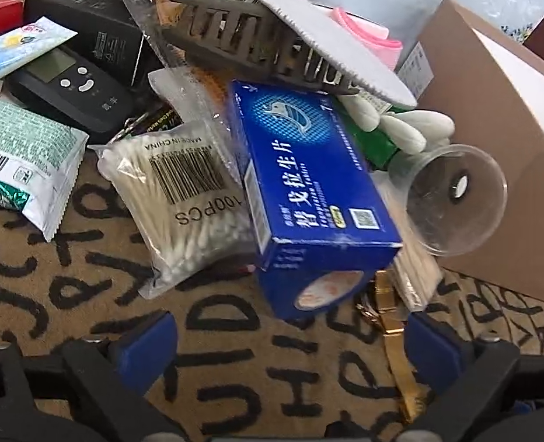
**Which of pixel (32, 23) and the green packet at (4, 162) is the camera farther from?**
pixel (32, 23)

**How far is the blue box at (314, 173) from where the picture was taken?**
about 7.0 in

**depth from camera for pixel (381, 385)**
about 8.0 in

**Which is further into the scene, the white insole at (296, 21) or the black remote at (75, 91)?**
the black remote

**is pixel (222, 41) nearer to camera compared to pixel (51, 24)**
yes

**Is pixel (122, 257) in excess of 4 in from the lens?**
yes

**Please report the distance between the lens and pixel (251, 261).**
about 8.5 in

